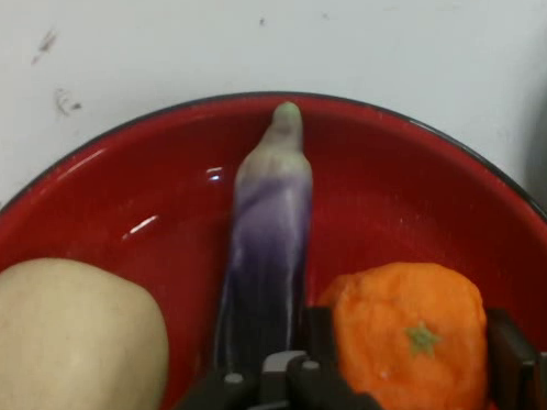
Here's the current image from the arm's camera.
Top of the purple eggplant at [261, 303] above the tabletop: 0.041 meters
